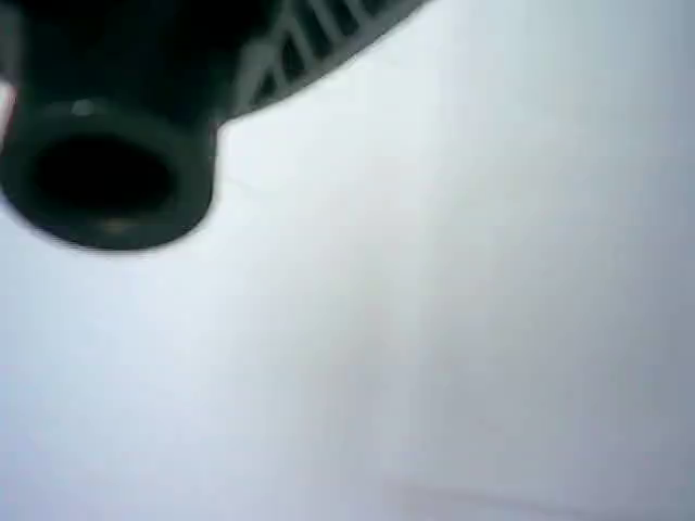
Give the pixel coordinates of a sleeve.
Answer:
(110, 185)

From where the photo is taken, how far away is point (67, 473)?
0.723 feet

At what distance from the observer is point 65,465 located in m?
0.22

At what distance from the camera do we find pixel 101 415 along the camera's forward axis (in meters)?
0.23

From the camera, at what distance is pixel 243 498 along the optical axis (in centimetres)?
23.0
